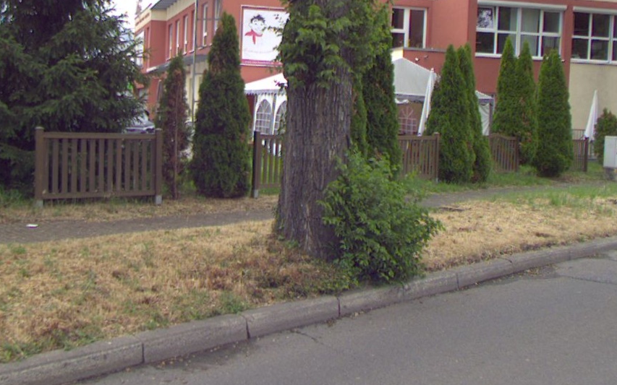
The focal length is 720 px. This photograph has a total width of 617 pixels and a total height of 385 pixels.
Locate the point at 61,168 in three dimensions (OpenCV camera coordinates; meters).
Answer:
(-3.54, -0.31, 9.94)

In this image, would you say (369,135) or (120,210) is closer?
(120,210)

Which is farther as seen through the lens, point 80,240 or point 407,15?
point 407,15

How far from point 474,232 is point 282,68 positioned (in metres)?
3.91

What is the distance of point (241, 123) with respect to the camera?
1176cm

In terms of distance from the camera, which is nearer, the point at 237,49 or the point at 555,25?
the point at 237,49

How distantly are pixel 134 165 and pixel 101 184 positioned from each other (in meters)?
0.73

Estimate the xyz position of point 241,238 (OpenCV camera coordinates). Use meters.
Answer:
(-0.68, 0.44, 7.20)

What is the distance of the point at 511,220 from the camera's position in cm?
1063

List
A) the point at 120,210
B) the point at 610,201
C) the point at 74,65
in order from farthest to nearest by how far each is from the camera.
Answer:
the point at 610,201 > the point at 74,65 > the point at 120,210

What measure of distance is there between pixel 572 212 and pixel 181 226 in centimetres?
653

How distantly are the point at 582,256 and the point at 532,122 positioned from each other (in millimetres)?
10201

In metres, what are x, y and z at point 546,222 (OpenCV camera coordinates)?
(3.24, 0.38, 10.69)

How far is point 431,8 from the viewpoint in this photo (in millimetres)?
29449

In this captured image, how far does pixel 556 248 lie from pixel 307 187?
407 cm

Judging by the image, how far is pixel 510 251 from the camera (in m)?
8.83

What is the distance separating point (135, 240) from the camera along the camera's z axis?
7062 millimetres

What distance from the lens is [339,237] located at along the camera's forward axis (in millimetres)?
6746

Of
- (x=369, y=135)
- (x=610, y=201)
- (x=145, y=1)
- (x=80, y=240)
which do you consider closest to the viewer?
(x=80, y=240)

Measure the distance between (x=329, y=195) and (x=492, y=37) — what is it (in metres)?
28.6

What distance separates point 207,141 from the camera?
11672 millimetres

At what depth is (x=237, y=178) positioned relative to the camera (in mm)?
11725

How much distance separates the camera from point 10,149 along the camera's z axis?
9.96m
